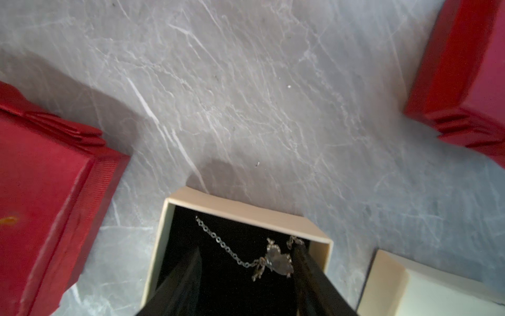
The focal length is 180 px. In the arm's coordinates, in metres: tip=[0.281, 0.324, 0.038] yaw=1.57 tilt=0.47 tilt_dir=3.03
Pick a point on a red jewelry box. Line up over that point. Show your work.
Red jewelry box: pixel (60, 169)
Where the gripper would land: (246, 235)
Gap right in the image: about -0.083 m
Gap up in the image: about 0.044 m
Image right, in the arm's axes = (cos(yaw), sin(yaw)) = (cos(1.57), sin(1.57)) = (0.001, 1.000)
Image up, in the arm's axes = (-sin(yaw), cos(yaw)) = (-1.000, 0.001)
Move = gap right * image right + gap up * image up = -0.083 * (0.001, 1.000) + 0.044 * (-1.000, 0.001) = (-0.044, -0.083) m
New position = tip + move = (0.281, 0.324) + (-0.044, -0.083) = (0.237, 0.241) m
Distance to move = sqrt((-0.044)^2 + (-0.083)^2) = 0.094 m
Lined up before moving (within 0.02 m)? 0.094 >= 0.02, so no
